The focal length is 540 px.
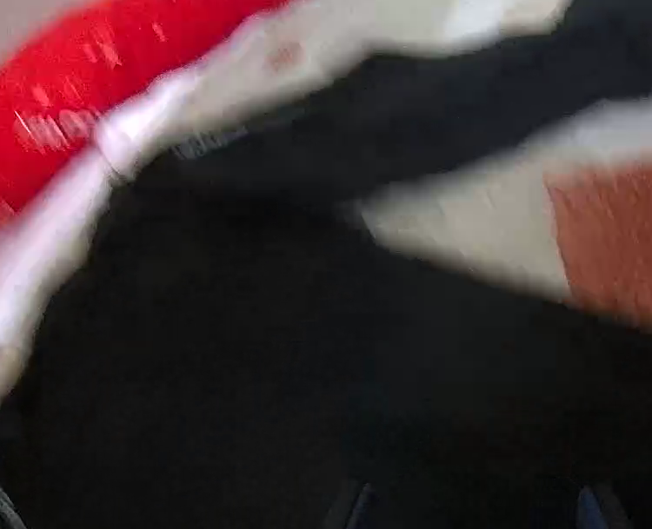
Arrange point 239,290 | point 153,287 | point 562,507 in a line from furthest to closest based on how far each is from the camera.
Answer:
point 153,287
point 239,290
point 562,507

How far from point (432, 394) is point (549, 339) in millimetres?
39

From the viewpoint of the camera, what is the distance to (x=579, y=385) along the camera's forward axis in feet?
0.435

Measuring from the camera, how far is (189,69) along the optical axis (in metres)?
0.743

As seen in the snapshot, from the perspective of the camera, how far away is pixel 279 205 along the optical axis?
0.263 metres

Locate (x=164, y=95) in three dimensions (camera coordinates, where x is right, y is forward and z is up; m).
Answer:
(-0.228, 0.685, 0.232)

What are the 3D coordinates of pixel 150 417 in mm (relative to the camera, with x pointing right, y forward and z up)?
(-82, 227, -64)

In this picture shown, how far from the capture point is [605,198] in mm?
171

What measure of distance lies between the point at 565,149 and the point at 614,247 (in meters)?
0.059

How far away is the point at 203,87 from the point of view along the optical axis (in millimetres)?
584

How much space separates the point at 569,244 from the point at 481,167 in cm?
6.5

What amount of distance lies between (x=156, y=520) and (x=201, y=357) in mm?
73

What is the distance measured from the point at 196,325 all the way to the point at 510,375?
0.152 m

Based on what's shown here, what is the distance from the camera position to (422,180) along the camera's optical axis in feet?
0.756

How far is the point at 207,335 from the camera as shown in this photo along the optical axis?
0.777 ft

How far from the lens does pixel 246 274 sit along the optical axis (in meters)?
0.250

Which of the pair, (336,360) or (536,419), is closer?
(536,419)

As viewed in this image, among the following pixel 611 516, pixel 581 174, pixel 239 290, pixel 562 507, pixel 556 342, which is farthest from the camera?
pixel 239 290

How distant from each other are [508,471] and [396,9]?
411 millimetres

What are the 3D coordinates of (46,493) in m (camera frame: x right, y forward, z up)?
(-0.160, 0.244, -0.111)

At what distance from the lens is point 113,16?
0.724m

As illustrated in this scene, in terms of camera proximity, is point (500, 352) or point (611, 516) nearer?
point (611, 516)

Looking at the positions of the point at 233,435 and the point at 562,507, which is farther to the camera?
the point at 233,435
